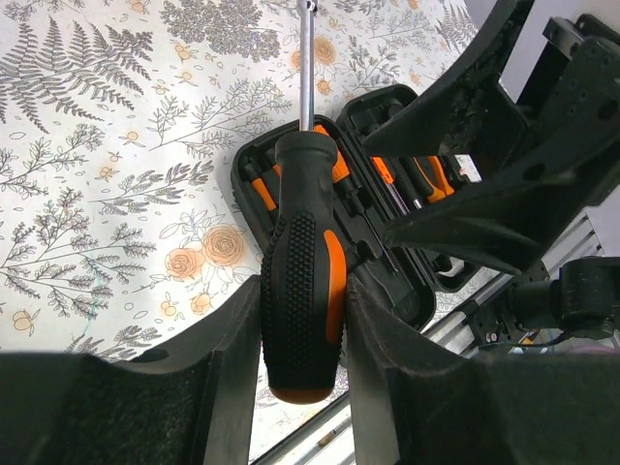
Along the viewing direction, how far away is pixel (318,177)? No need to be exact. 14 cm, roughly.
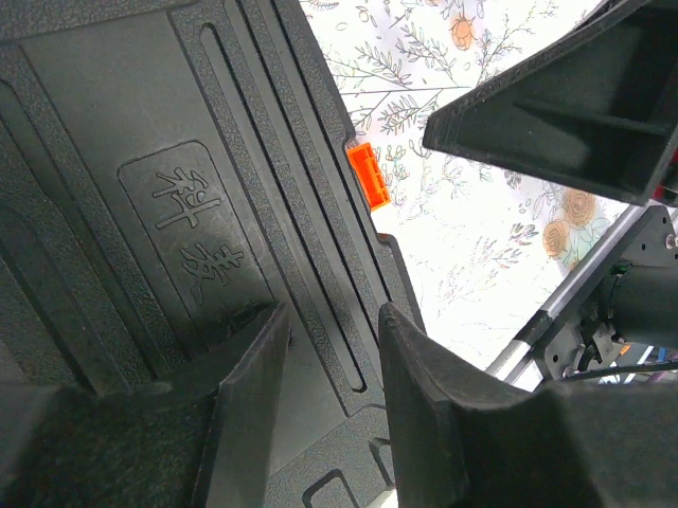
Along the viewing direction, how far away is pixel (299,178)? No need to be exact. 15 cm, roughly.
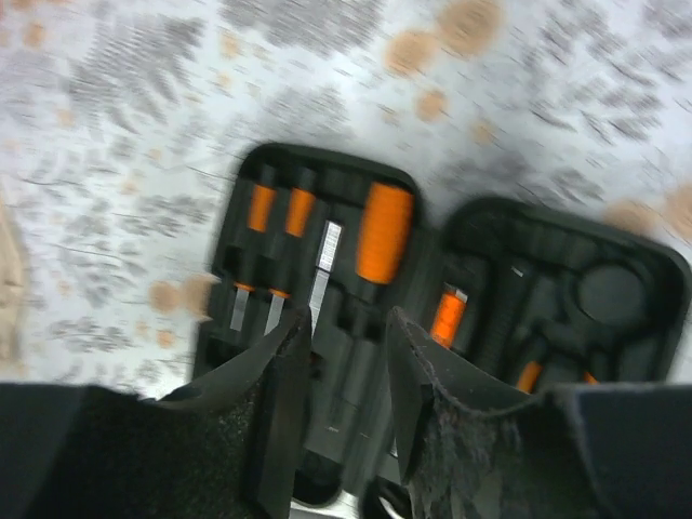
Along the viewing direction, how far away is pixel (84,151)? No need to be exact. 38 cm, roughly.
